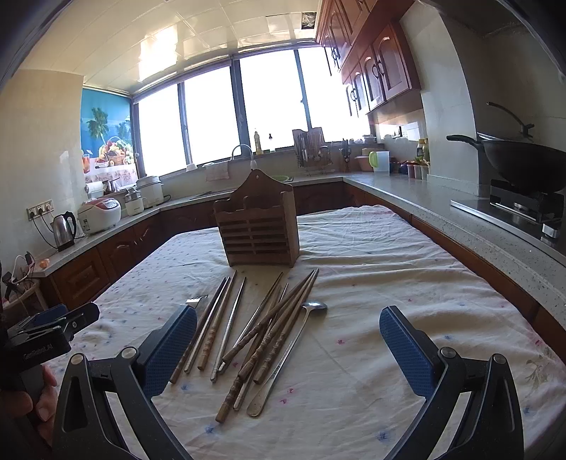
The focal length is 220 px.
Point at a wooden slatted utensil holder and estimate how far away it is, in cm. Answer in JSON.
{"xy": [256, 221], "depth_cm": 39.2}
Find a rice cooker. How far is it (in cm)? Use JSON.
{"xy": [107, 213], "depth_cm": 101.7}
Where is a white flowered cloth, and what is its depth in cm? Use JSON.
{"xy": [342, 400], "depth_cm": 14.8}
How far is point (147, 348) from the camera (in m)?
0.06
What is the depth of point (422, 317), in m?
0.21
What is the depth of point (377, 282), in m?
0.31
